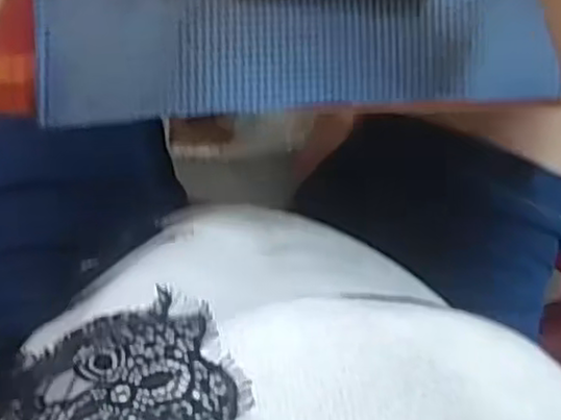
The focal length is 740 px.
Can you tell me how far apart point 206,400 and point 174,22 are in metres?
0.199

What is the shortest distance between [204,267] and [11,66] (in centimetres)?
14.1

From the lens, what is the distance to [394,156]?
608 mm

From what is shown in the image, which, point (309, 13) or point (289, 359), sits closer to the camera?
point (289, 359)

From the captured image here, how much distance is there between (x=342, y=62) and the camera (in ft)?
1.250

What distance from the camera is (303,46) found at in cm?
37.6

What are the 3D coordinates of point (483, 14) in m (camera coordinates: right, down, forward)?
(0.105, -0.102, 0.392)

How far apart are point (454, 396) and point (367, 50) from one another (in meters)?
0.196

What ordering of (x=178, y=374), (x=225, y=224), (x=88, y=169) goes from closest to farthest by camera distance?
(x=178, y=374) → (x=225, y=224) → (x=88, y=169)

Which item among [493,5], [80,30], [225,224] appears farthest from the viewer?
[225,224]

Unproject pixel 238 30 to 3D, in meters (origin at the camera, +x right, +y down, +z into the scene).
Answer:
(-0.021, -0.090, 0.368)

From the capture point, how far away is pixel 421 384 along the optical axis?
254 millimetres

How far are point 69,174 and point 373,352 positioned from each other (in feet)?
0.999

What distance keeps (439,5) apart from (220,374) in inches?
9.35

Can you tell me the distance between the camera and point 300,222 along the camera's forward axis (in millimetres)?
474

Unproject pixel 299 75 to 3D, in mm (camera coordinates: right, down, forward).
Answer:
(10, -69, 379)

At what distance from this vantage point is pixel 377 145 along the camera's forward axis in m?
0.623

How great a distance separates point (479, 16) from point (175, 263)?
203 mm

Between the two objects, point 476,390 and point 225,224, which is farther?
point 225,224

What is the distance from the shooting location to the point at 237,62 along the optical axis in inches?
14.60

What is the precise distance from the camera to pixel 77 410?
229mm

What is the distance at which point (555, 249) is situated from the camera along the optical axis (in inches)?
22.84
